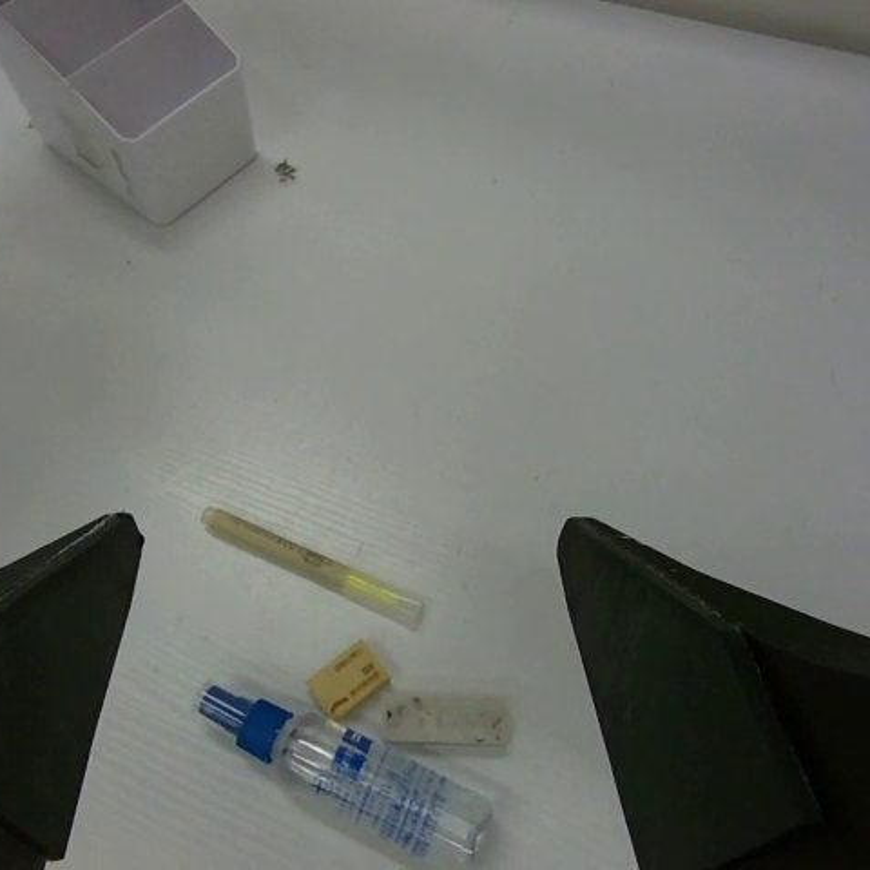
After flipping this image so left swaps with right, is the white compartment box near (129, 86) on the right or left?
right
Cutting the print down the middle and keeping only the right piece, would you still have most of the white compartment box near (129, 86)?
no
